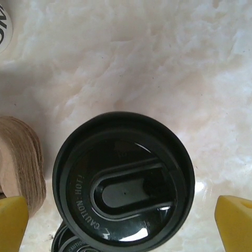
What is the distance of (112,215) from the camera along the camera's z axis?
11.5cm

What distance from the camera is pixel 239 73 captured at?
22.4 centimetres

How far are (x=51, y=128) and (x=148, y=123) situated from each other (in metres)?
0.155

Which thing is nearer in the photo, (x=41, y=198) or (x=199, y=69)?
(x=41, y=198)

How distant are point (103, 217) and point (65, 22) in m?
0.208

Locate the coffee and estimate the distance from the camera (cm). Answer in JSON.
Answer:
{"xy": [123, 191], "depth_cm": 11.3}

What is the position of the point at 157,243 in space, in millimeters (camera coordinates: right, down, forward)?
(19, 71, 124)

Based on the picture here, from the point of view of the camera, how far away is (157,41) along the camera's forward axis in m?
0.225

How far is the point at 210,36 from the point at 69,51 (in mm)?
155

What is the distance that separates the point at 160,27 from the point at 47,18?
12.6cm

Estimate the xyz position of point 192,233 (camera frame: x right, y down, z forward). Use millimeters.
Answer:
(78, 127, 241)

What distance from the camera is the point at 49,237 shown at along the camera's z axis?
9.86 inches

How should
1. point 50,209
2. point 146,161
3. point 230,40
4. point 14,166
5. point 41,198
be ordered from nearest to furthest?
point 146,161 → point 14,166 → point 41,198 → point 230,40 → point 50,209

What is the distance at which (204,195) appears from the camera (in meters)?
0.237

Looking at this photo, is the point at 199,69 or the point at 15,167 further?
the point at 199,69

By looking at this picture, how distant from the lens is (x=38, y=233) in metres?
0.250

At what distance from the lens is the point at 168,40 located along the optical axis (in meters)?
0.224

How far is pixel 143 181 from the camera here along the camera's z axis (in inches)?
4.40
